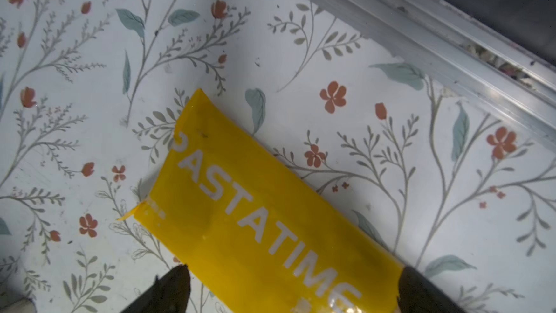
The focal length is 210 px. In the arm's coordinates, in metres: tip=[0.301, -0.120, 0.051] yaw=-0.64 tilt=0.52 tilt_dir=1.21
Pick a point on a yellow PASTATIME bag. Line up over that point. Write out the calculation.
Yellow PASTATIME bag: pixel (304, 277)
Where the gripper would land: (296, 263)
Gap right in the image ≈ 0.003 m
Gap up in the image ≈ -0.006 m
Image right, in the arm's axes = (cos(yaw), sin(yaw)) = (cos(-0.64), sin(-0.64)) = (0.802, -0.597)
Image up, in the arm's axes = (-sin(yaw), cos(yaw)) = (0.597, 0.802)
Move = gap right · image right + gap up · image up = 0.003 · (0.802, -0.597) + (-0.006) · (0.597, 0.802) = (-0.001, -0.007) m
Goal = tip + move = (0.301, -0.120) + (-0.001, -0.007) = (0.300, -0.127) m
Length of the move = √((-0.001)² + (-0.007)²) = 0.007 m
Lined up to begin with (within 0.02 m)? 0.007 < 0.02, so yes
